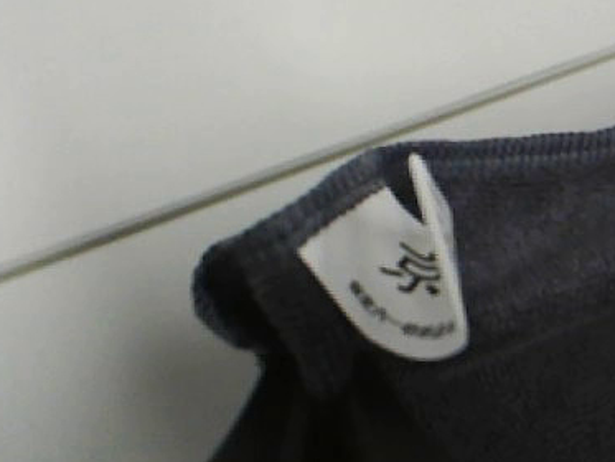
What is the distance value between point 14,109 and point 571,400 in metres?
0.155

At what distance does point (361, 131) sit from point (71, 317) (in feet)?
0.286

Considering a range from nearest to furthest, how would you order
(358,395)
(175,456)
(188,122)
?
(358,395) < (175,456) < (188,122)

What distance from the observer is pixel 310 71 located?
222 millimetres

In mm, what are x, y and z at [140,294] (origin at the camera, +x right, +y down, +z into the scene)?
(-39, 15, 193)

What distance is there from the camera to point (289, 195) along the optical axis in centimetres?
20.7

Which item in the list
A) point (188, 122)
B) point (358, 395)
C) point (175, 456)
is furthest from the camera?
point (188, 122)

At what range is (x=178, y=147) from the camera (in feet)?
0.689

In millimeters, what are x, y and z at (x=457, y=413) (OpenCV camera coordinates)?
(34, 41, 184)

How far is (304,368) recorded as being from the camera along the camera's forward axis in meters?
0.111

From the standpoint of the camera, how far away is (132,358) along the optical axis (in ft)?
0.615

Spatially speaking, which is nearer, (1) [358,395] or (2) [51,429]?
(1) [358,395]

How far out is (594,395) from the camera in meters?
0.189

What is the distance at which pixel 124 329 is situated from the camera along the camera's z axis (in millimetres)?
190

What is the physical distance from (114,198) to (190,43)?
5.1 cm

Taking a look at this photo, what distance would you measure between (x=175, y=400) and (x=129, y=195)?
0.172 feet

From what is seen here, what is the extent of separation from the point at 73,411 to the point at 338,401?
98 mm

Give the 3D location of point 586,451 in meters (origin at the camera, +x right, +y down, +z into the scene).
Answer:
(0.062, 0.049, 0.184)

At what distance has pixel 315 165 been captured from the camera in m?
0.211

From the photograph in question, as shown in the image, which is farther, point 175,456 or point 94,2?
point 94,2

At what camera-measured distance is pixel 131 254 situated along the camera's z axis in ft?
0.647

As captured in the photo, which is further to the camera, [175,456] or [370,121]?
[370,121]
